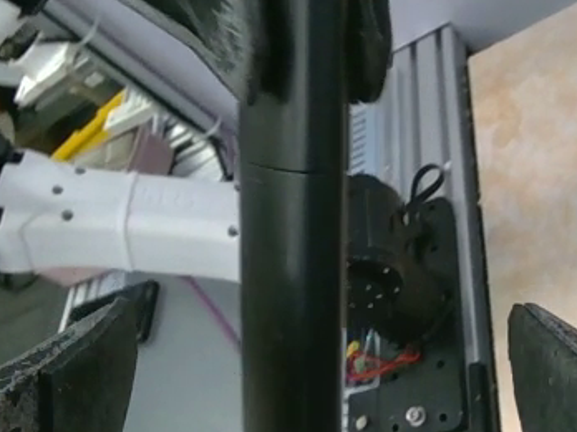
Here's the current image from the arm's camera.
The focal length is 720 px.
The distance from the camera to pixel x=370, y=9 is 12.7 centimeters.
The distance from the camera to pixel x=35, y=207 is 43.7 centimeters.
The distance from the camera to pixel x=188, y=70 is 78.9 centimeters.
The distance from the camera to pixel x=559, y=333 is 11.9 centimeters.
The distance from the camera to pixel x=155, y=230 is 43.5 centimeters.
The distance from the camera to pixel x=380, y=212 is 46.7 centimeters.
